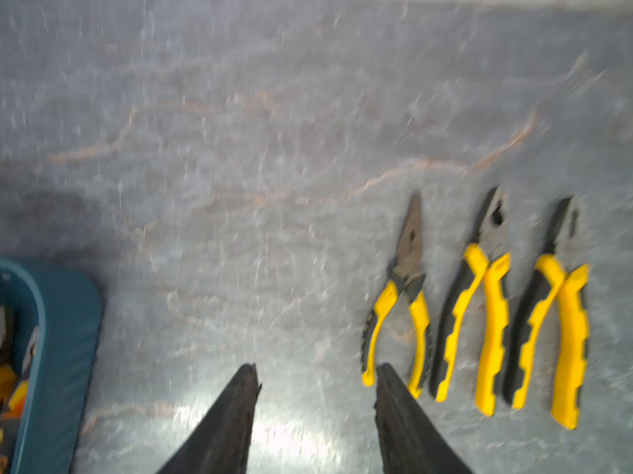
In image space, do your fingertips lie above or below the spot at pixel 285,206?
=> below
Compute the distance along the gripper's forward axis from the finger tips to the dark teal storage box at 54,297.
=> approx. 4.1 inches
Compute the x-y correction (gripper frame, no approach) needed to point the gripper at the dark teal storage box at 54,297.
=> 8.3 inches to the left, then 2.1 inches down
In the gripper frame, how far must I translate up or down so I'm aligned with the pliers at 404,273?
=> 1.9 inches down
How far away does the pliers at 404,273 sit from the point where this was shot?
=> approx. 9.3 inches
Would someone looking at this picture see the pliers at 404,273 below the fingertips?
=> no
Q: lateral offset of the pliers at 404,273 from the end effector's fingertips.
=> 3.1 inches to the right
